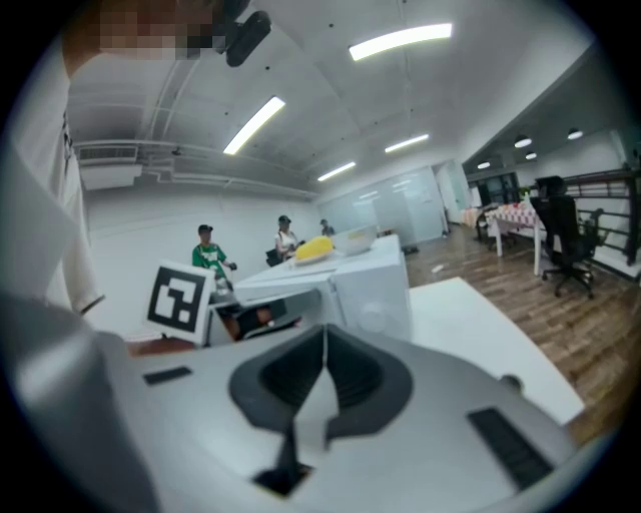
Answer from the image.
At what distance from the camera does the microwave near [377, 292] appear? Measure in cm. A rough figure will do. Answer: 19 cm.
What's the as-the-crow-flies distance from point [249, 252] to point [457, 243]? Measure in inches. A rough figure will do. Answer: 203 in.
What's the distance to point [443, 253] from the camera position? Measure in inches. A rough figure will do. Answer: 115 in.
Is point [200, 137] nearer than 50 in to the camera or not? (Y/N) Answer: N.
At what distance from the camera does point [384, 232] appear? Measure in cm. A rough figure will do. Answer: 462 cm.
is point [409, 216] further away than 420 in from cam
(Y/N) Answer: N.
